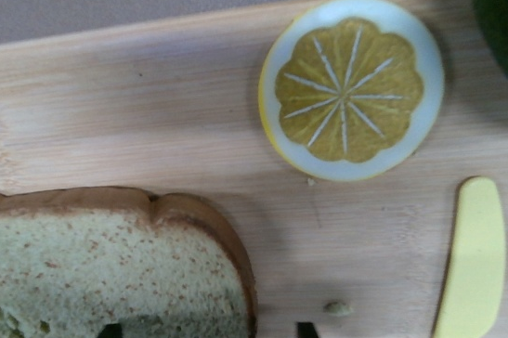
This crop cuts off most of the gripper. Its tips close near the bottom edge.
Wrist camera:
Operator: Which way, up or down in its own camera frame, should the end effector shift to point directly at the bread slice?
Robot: up
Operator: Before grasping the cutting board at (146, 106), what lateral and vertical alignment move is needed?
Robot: 21 mm to the left, then 98 mm up
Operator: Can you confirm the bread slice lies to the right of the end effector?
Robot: nope
